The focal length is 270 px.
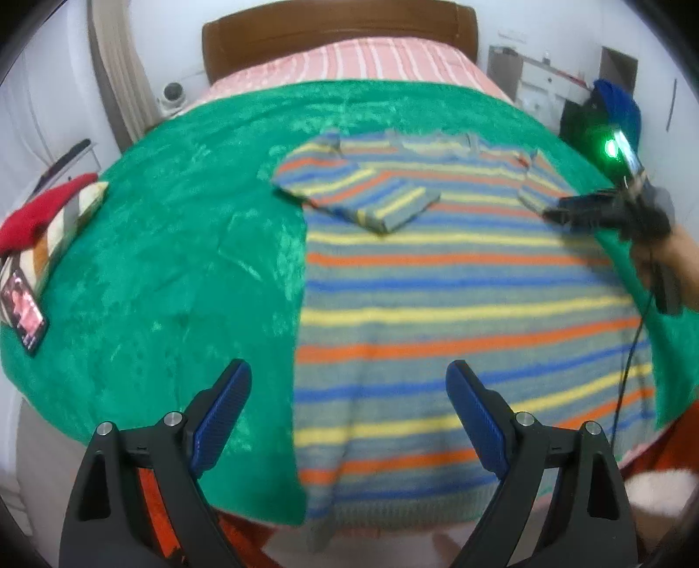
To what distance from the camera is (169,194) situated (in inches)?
13.50

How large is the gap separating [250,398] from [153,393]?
0.289ft

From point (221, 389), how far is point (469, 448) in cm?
14.6

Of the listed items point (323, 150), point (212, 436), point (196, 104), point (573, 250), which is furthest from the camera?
point (196, 104)

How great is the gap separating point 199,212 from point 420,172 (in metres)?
0.292

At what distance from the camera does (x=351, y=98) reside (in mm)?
614

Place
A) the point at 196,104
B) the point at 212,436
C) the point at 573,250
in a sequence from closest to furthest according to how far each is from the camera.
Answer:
the point at 212,436
the point at 573,250
the point at 196,104

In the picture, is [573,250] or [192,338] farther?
[573,250]

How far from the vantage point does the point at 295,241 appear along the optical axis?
0.814 ft

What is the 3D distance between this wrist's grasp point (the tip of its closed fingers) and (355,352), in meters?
0.050

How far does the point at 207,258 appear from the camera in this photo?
24.3 centimetres

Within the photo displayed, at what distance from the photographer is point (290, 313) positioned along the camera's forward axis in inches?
7.92

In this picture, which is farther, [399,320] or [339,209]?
[339,209]

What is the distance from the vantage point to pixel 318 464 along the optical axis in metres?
0.135

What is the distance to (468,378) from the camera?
0.095 m

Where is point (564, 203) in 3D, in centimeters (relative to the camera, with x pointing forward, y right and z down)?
(24.1, 26.7, -10.5)

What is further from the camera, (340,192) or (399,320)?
(340,192)

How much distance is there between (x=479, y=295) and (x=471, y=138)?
363 mm

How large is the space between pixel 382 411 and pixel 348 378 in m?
0.031

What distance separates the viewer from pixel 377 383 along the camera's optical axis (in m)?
0.166

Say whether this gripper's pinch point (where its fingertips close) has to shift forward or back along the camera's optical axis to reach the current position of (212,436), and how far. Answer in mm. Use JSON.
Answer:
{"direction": "back", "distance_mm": 61}

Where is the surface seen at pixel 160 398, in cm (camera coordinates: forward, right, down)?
(15.8, -14.5, 8.4)

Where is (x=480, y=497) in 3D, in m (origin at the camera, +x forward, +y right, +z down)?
(0.113, 0.081, 0.127)

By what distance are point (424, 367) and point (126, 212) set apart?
498 millimetres

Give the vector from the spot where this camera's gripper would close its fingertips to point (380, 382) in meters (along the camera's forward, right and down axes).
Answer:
(0.036, 0.021, 0.026)

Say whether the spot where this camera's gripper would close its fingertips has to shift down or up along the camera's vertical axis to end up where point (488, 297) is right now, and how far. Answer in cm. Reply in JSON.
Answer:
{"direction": "up", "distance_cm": 2.8}

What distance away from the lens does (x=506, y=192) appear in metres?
0.298
